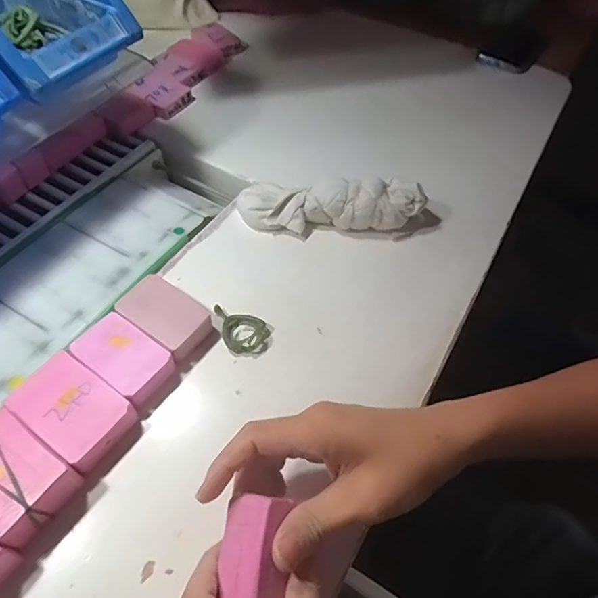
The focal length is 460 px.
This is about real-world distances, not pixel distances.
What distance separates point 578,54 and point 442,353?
73.0 cm

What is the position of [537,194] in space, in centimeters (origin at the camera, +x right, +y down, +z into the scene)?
(58.2, -25.5, 112.9)

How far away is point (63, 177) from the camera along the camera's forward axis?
0.503m

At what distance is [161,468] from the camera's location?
0.326m

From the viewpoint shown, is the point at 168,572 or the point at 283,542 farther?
the point at 168,572

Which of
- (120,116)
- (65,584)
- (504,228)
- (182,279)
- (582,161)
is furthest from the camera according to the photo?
(582,161)

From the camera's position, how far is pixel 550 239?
1.205m

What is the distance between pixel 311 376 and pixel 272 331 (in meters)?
0.052

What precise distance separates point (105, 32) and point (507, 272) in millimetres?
1188

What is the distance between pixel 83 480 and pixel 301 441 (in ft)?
0.546

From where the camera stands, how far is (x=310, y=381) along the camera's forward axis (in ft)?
1.234

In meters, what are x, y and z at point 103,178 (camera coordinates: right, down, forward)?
(-0.211, -0.130, 0.501)

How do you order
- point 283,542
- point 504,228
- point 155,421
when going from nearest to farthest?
point 283,542 → point 155,421 → point 504,228

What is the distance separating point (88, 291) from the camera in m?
0.405

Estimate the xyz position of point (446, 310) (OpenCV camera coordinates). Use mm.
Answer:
(133, 11, 419)

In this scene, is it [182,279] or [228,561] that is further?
[182,279]

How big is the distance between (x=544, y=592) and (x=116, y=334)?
40.8 centimetres

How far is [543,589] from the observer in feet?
1.259

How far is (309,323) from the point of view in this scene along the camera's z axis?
402 millimetres

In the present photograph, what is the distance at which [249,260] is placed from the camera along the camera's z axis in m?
0.444

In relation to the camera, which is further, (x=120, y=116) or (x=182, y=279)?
(x=120, y=116)

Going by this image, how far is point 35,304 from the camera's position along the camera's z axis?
1.298 ft

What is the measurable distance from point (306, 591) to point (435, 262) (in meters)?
0.309
